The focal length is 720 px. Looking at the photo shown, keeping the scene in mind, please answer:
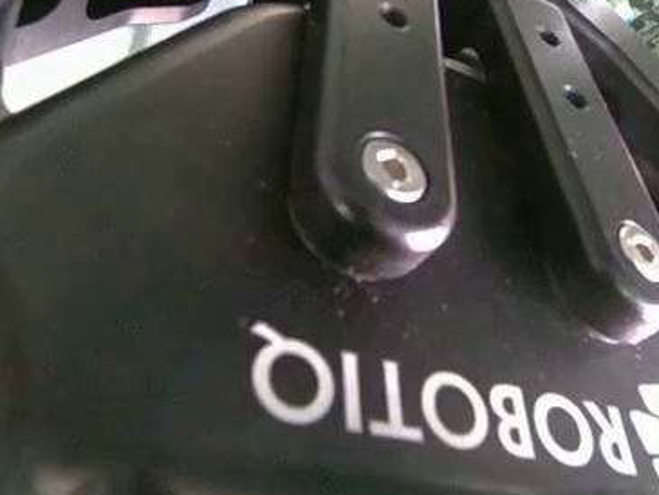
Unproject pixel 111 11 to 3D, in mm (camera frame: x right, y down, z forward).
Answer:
(-41, -44, 130)

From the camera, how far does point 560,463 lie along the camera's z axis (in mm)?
77

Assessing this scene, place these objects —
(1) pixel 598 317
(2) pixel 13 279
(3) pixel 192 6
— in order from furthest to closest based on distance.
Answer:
(3) pixel 192 6 > (1) pixel 598 317 > (2) pixel 13 279

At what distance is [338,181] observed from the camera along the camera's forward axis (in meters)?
0.077

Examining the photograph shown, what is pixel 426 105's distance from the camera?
0.302 ft

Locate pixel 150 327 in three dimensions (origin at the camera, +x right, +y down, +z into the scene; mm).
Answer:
(-16, 7, 66)

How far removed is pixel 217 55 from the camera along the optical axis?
3.62 inches

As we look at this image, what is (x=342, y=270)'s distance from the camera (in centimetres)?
7.9

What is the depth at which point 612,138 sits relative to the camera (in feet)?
0.350

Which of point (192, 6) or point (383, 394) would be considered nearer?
point (383, 394)

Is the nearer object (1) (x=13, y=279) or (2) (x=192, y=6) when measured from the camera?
(1) (x=13, y=279)

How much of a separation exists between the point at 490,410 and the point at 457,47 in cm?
7.2

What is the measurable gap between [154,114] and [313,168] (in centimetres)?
1.9

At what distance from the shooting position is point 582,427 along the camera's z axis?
0.267ft

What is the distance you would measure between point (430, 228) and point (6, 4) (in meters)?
0.056

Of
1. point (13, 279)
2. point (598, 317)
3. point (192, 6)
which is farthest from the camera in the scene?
point (192, 6)

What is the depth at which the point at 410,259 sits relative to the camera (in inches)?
3.18

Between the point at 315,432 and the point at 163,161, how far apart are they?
0.033 meters

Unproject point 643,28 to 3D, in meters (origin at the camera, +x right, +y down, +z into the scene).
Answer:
(0.095, -0.066, 0.209)

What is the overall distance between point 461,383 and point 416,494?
0.015m

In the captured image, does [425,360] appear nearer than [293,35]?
Yes

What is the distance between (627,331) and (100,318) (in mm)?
63

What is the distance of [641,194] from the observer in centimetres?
10.0
